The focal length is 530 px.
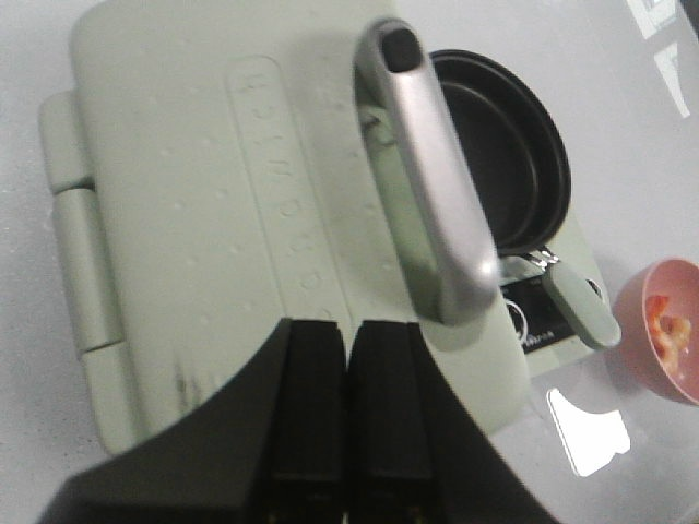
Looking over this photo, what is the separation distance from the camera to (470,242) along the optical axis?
247 millimetres

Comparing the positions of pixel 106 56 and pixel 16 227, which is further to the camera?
pixel 16 227

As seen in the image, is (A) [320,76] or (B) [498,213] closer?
(A) [320,76]

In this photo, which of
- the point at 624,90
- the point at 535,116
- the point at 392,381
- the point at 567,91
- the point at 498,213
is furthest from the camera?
the point at 624,90

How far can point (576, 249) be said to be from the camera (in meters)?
0.435

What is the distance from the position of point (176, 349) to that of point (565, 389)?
355 mm

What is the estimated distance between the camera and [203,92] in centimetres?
26.0

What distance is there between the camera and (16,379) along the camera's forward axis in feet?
0.951

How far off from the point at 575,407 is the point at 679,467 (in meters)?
0.134

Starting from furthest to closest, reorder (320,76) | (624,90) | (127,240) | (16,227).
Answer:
1. (624,90)
2. (16,227)
3. (320,76)
4. (127,240)

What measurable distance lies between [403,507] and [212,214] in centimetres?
19.4

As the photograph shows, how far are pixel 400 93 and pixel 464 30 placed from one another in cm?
37.2

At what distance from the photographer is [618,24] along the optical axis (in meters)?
0.707

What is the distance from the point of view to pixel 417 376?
9.3 centimetres

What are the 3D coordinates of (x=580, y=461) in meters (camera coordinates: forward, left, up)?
(0.443, -0.188, -0.183)

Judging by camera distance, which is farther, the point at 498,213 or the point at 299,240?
the point at 498,213

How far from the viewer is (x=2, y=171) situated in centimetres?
31.8

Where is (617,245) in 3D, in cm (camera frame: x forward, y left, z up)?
(55.7, -27.6, -0.8)

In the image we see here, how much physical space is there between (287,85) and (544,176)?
0.252m

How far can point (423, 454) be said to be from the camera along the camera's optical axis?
0.241 ft

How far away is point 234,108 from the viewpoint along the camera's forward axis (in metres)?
0.262

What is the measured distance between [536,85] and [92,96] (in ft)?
1.561

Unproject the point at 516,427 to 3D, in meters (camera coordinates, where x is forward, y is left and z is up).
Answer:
(0.425, -0.130, -0.149)
